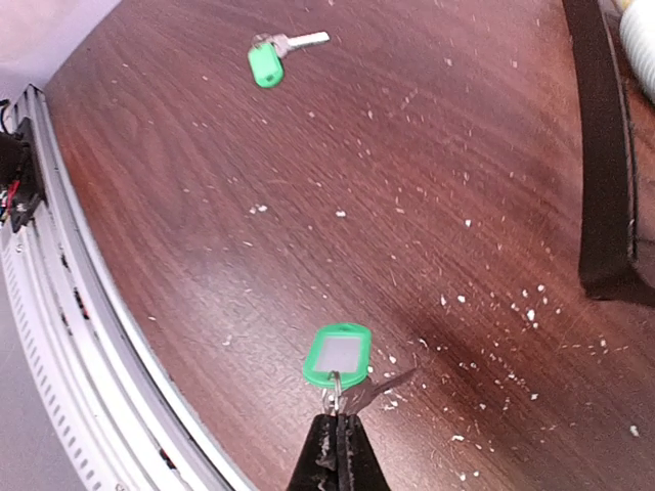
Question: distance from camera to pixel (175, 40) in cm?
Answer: The scene depth at pixel (175, 40) is 29.0 cm.

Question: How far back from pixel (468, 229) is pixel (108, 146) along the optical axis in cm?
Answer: Behind pixel (468, 229), at a greater camera distance, sits pixel (108, 146), by 9.3 cm.

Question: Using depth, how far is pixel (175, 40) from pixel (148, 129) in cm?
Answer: The direct distance between pixel (175, 40) and pixel (148, 129) works out to 11.2 cm.

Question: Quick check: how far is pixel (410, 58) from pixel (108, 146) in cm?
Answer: The distance separating pixel (410, 58) and pixel (108, 146) is roughly 27.5 cm.

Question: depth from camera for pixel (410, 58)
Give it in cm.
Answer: In this image, the depth of pixel (410, 58) is roughly 21.6 cm.

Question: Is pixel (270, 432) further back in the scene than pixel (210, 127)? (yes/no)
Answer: no

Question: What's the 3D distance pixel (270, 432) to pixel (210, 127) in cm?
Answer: As the crow flies, pixel (270, 432) to pixel (210, 127) is 21.5 cm.

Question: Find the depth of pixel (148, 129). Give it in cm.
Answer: The camera is separated from pixel (148, 129) by 26.3 cm.

